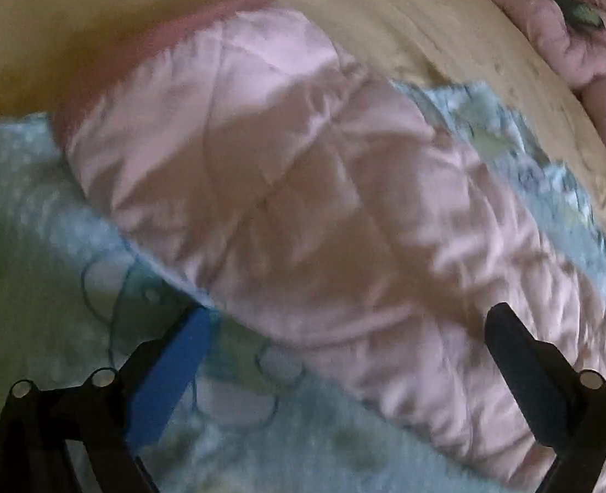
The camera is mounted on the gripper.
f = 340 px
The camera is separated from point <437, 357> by 4.1 inches.
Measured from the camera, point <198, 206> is 3.7 inches away.
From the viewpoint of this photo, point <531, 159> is 8.3 inches away.
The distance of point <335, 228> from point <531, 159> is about 8.0 inches.
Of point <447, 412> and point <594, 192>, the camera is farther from point <594, 192>.
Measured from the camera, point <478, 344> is 4.3 inches away.
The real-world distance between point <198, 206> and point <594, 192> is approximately 22.9 inches.
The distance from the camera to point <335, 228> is 4.2 inches.
